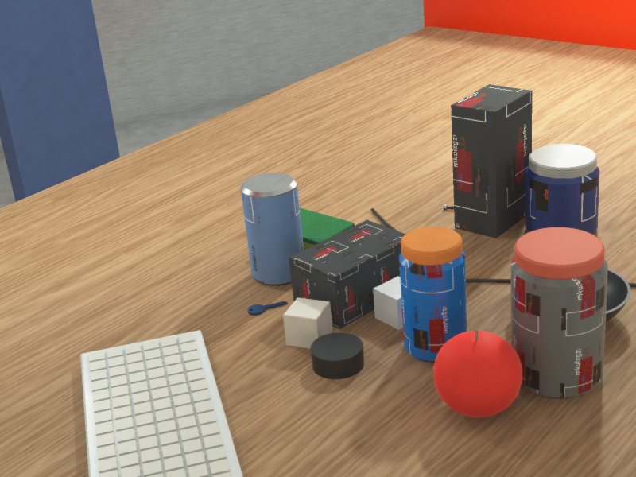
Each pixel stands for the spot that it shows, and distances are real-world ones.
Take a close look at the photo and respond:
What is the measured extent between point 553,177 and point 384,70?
31.80 inches

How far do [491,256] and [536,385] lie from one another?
0.298 metres

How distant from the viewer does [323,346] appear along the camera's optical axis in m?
1.038

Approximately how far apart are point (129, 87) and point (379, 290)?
359.1 cm

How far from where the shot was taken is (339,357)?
40.00 inches

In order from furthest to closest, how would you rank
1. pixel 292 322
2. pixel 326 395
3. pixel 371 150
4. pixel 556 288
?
pixel 371 150 > pixel 292 322 > pixel 326 395 > pixel 556 288

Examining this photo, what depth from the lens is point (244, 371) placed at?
1048mm

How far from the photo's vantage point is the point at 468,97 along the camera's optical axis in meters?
1.255

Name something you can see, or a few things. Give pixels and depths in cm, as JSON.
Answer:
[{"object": "box", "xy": [347, 269], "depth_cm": 109.1}, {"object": "key", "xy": [261, 308], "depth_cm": 115.7}]

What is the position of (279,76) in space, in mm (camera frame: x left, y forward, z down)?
(182, 4787, -762)

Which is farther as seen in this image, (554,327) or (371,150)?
(371,150)

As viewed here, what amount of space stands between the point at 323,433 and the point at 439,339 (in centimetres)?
15.8

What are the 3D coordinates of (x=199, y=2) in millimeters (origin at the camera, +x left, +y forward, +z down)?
(525, 4492, -1042)

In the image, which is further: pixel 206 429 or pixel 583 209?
pixel 583 209

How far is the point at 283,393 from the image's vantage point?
1006mm

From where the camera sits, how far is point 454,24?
218.2 cm

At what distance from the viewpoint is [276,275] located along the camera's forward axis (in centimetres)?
119.9

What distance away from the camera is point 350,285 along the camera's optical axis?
3.608 feet
